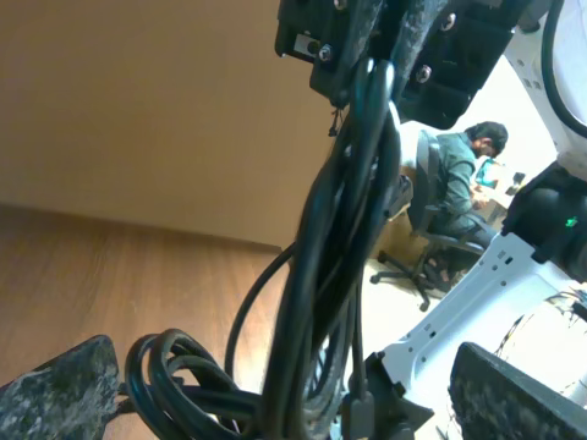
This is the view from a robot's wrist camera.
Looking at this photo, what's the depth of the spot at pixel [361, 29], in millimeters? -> Approx. 133 millimeters
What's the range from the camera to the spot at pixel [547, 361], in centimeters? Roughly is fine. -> Approx. 211 centimeters
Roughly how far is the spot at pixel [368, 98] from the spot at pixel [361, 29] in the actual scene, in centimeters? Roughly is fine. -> Approx. 4 centimeters
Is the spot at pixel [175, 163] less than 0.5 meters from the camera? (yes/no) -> No
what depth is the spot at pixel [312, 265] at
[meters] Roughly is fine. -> Approx. 0.11 meters
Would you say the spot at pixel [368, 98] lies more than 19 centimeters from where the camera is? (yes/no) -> No
